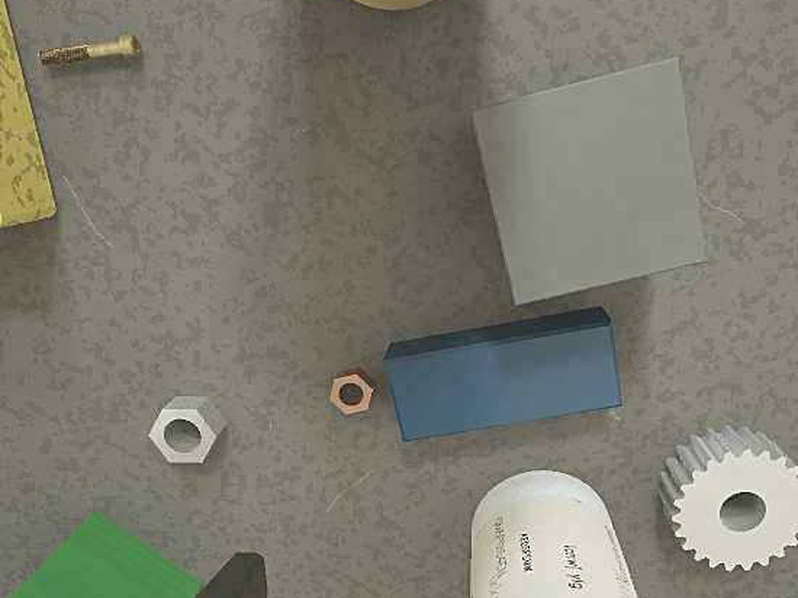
Project the fingertip-to-gear vector onto the approach axis: how long is it, in inches? Format: JSON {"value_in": 3.9}
From the jaws, how far left or right is the gear, in inches? Format: JSON Use signs: + is right. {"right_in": 3.2}
Tell me the horizontal and vertical moves to align the end effector with the block at (96,595). Use inches. Format: JSON Use signs: + is right and down. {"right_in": -5.1, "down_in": 3.0}
Relative to the claw's center line in the wrist camera, how far up or down is the cube at (592,182), in inches? Format: JSON Count down as positive. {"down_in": -2.2}
